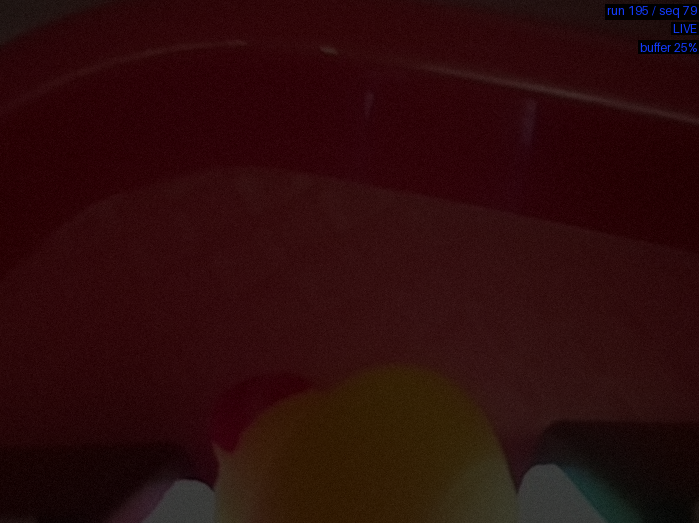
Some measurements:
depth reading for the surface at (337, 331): 7.3 cm
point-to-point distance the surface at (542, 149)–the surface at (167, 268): 5.0 cm
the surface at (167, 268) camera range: 7.6 cm
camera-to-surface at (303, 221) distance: 7.7 cm
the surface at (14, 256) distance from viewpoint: 7.5 cm
